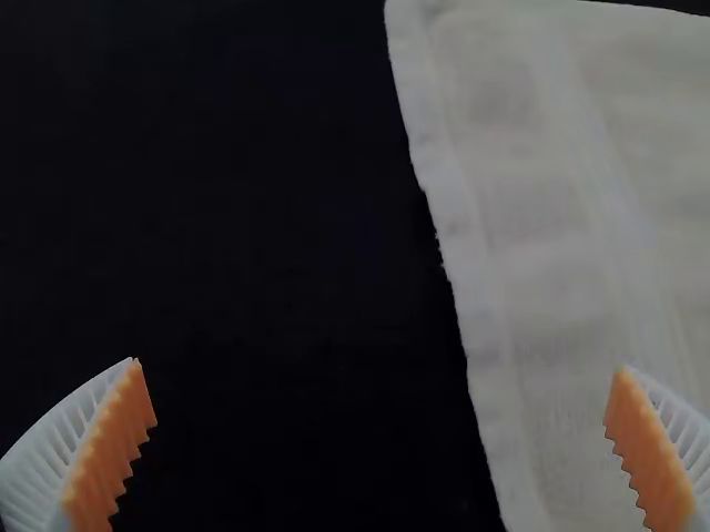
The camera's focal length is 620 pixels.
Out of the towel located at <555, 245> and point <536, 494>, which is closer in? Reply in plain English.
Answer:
Out of the towel located at <555, 245> and point <536, 494>, closest to the camera is point <536, 494>.
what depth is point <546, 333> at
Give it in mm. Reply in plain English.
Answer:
The range from the camera to point <546, 333> is 209 mm.
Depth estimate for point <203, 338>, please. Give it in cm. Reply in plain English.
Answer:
Point <203, 338> sits 20.6 cm from the camera.
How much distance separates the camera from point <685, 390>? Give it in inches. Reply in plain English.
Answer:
The distance from the camera to point <685, 390> is 7.8 in.
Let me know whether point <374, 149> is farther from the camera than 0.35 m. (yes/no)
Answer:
no
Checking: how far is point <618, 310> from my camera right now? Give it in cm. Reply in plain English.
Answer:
Looking through the camera, point <618, 310> is about 21.3 cm away.
